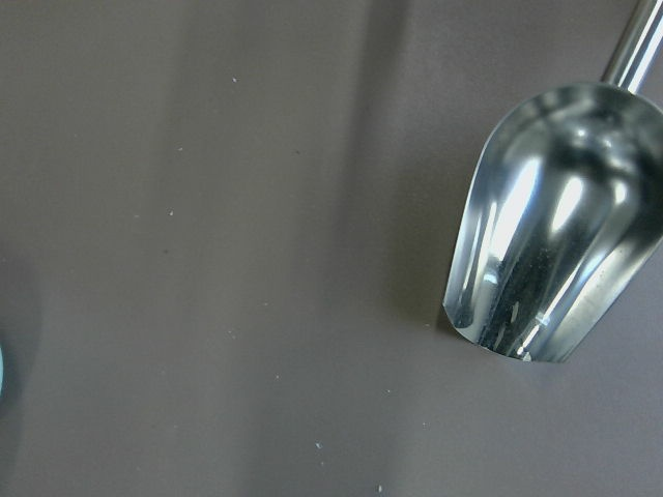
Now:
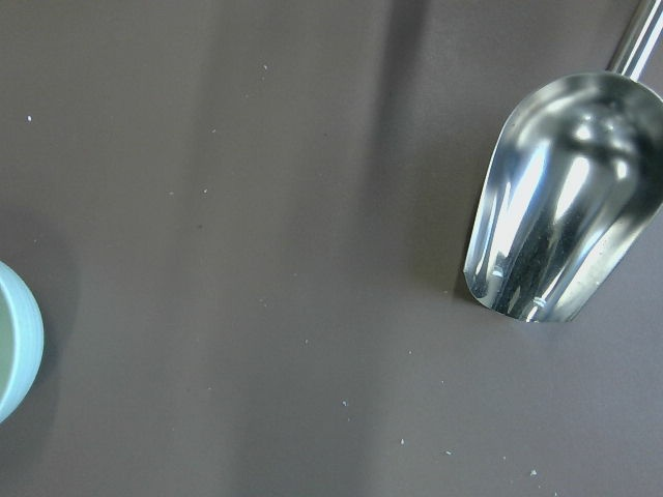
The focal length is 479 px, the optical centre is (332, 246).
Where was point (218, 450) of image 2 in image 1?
[183, 494]
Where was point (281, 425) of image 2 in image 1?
[249, 467]
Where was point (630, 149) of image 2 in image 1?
[630, 169]
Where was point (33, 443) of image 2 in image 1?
out of view
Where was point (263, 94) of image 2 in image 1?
[232, 110]
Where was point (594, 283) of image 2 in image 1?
[590, 320]
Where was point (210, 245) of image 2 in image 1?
[176, 272]
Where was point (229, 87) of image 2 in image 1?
[197, 102]
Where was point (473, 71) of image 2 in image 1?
[458, 82]
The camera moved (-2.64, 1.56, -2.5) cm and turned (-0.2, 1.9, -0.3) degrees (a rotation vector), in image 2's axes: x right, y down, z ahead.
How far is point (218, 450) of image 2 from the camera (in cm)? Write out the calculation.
In image 1: (183, 494)
Lens distortion: small
Corrected for the turn = (183, 494) rotated by (0.2, -1.9, 0.3) degrees = (164, 494)
Shift in x = 164 - 218 = -54 px
Pixels from centre = 164 - 332 = -168 px
Depth = (focal length × move right - pixels from centre × move ahead) / shift = (479 × (-2.64) - (-168) × (-2.5)) / (-54) = (-1264.56 - 420) / (-54) = -1684.56 / (-54) = 31.2 cm
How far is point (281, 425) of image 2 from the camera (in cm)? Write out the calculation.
In image 1: (249, 467)
Lens distortion: small
Corrected for the turn = (249, 467) rotated by (0.2, -1.9, 0.3) degrees = (232, 466)
Shift in x = 232 - 281 = -49 px
Pixels from centre = 232 - 332 = -100 px
Depth = (focal length × move right - pixels from centre × move ahead) / shift = (479 × (-2.64) - (-100) × (-2.5)) / (-49) = (-1264.56 - 250) / (-49) = -1514.56 / (-49) = 30.9 cm
